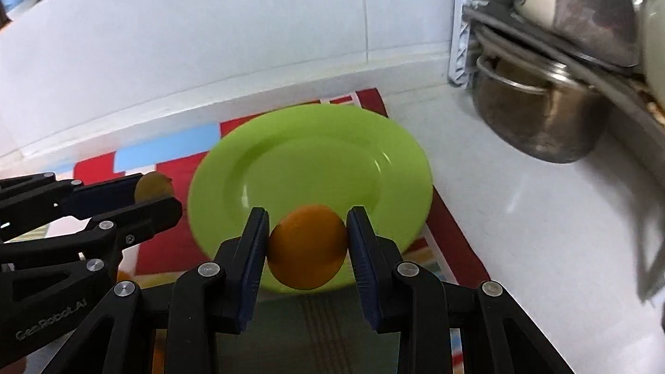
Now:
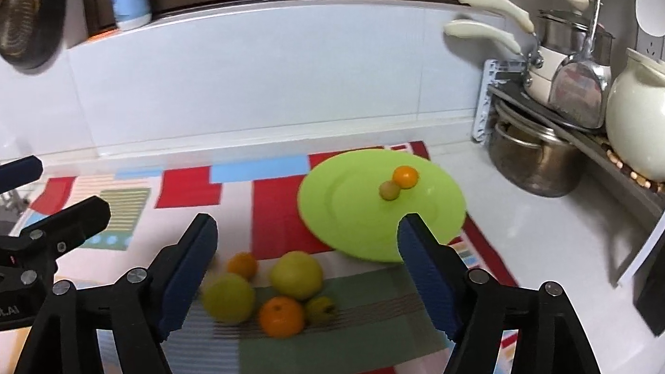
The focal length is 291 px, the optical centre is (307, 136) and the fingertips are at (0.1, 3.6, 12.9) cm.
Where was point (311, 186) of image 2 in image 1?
[212, 167]
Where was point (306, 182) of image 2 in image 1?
[204, 162]
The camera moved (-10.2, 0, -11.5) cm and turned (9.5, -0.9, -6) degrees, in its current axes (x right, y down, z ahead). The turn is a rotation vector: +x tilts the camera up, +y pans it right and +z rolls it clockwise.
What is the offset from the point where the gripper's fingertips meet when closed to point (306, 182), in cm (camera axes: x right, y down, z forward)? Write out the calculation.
Match in image 1: (204, 162)
Lens distortion: small
Corrected for the turn = (204, 162) rotated by (-9.5, 0.9, 6) degrees = (202, 200)
Shift in x = 202 − 306 = -104 px
Pixels from centre = 202 − 307 = -105 px
Depth = (focal length × move right − pixels from centre × move ahead) ÷ shift = (291 × (-10.2) − (-105) × (-11.5)) ÷ (-104) = (-2968.2 − 1207.5) ÷ (-104) = -4175.7 ÷ (-104) = 40.2 cm
Right of the camera = (x − centre x) × depth ÷ focal length = (306 − 307) × 40.2 ÷ 291 = -0.1 cm
Down from the camera = (y − centre y) × depth ÷ focal length = (182 − 136) × 40.2 ÷ 291 = 6.4 cm
From the fingertips = (right, down, depth) − fingertips = (-0.1, 6.4, 40.2) − (0.1, 3.6, 12.9) = (-0.2, 2.8, 27.3) cm
Would the fingertips close on that exact spot? no
